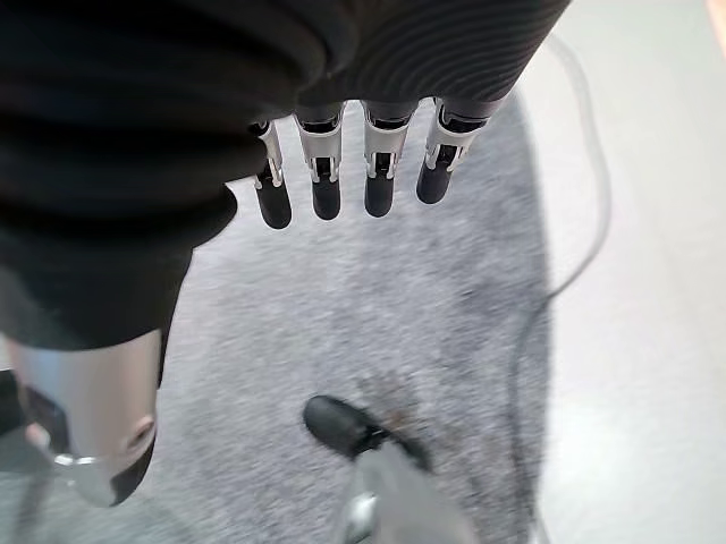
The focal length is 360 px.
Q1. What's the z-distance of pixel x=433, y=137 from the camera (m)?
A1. 0.146 m

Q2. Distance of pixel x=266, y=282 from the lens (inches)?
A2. 25.5 in

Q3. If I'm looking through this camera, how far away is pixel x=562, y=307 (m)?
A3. 0.605 m

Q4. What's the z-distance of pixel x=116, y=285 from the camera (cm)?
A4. 5.4 cm

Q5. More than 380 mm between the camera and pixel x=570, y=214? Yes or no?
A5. yes

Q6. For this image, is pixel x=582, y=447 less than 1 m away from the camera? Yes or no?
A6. yes

